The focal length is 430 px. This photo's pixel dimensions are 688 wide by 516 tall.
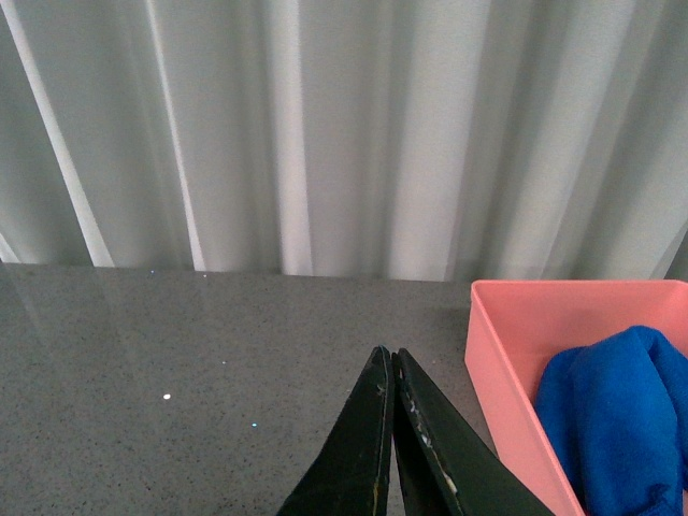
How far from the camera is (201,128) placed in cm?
54.5

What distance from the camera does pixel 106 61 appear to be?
1.735ft

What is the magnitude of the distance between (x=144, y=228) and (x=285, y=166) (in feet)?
0.849

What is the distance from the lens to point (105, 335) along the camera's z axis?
0.535 meters

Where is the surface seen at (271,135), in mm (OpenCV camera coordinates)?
(-97, -169, 568)

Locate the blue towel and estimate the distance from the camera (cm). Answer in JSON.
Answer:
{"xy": [618, 414], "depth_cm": 35.0}

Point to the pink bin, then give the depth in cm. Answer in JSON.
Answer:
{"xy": [511, 371], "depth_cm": 34.4}

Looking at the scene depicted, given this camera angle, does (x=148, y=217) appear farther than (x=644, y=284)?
Yes

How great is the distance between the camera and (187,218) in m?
0.618

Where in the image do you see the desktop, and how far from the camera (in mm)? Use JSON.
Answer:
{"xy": [183, 375], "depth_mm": 481}

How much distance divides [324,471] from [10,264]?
805mm

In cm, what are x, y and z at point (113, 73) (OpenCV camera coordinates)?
(-29.3, -24.1, 53.9)

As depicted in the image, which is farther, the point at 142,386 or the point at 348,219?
the point at 348,219

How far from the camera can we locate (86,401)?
448 mm

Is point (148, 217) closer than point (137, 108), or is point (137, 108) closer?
point (137, 108)

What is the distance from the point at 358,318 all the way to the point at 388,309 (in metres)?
0.048

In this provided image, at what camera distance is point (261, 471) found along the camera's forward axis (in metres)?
0.385

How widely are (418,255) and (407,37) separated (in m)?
0.290

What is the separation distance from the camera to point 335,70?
1.644ft

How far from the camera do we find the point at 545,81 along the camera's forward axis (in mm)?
509
